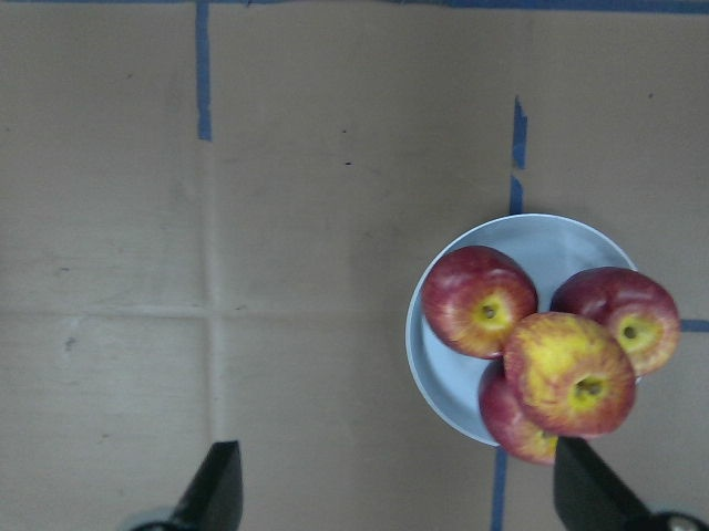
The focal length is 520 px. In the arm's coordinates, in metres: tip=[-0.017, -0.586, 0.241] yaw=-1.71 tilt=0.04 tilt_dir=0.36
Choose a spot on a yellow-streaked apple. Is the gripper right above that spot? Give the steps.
Yellow-streaked apple: pixel (476, 292)
Going straight down, the gripper lands at: (379, 315)
Gap right in the picture ~ 0.061 m
Gap up in the picture ~ 0.027 m
Picture right, in the arm's axes = (cos(yaw), sin(yaw)) = (cos(-1.71), sin(-1.71)) = (-0.139, -0.990)
Picture up, in the arm's axes = (-sin(yaw), cos(yaw)) = (0.990, -0.139)
Move = gap right * picture right + gap up * picture up = 0.061 * (-0.139, -0.990) + 0.027 * (0.990, -0.139) = (0.018, -0.064) m
New position = tip + move = (-0.017, -0.586) + (0.018, -0.064) = (0.001, -0.650) m
Length of the move = sqrt(0.018**2 + (-0.064)**2) = 0.066 m
Lined up (within 0.02 m)? 0.066 >= 0.02, so no
